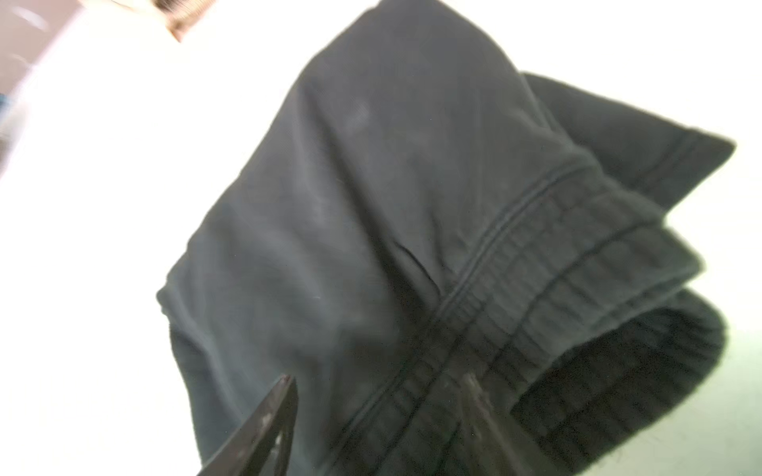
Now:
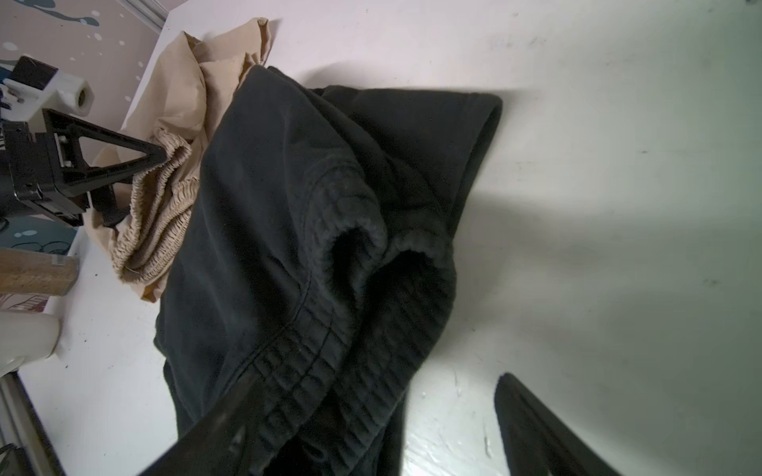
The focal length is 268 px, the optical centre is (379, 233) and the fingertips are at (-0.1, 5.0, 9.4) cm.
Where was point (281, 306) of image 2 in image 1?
[415, 315]
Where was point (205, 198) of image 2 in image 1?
[306, 133]
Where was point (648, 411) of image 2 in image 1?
out of view
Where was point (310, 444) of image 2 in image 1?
out of view
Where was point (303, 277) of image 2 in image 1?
[449, 284]
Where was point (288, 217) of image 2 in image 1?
[435, 197]
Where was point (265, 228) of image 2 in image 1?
[397, 203]
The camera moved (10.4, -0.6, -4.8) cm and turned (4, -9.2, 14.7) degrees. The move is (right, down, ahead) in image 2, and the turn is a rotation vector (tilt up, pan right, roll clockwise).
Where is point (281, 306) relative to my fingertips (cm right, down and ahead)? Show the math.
Same point in image 1: (415, 315)
Lens distortion: small
Without the rotation = (415, 315) rotated by (-4, 9.2, -14.7) degrees = (485, 321)
Disparity in x = 485 − 281 = 204 px
Pixels from centre = 485 − 379 = 106 px
Depth = (focal length × move right − pixels from centre × move ahead) ÷ disparity = (268 × 10.4 − 106 × (-4.8)) ÷ 204 = (2787.2 − (-508.8)) ÷ 204 = 3296 ÷ 204 = 16.2 cm
Right of the camera ≈ -5.9 cm
Down from the camera ≈ 4.2 cm
Offset = (right, down, depth) − fingertips = (-5.9, 4.2, 16.2) − (-0.1, 5.0, 9.4) = (-5.8, -0.8, 6.8) cm
Is that point where the fingertips would close? no
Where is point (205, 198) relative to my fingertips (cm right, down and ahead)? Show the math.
Same point in image 1: (306, 133)
Lens distortion: small
Without the rotation = (306, 133) rotated by (-4, 9.2, -14.7) degrees = (332, 172)
Disparity in x = 332 − 205 = 127 px
Pixels from centre = 332 − 379 = -47 px
Depth = (focal length × move right − pixels from centre × move ahead) ÷ disparity = (268 × 10.4 − (-47) × (-4.8)) ÷ 127 = (2787.2 − 225.6) ÷ 127 = 2561.6 ÷ 127 = 20.2 cm
Right of the camera ≈ -13.2 cm
Down from the camera ≈ -2.5 cm
Offset = (right, down, depth) − fingertips = (-13.2, -2.5, 20.2) − (-0.1, 5.0, 9.4) = (-13.1, -7.5, 10.8) cm
Is that point where the fingertips would close? no
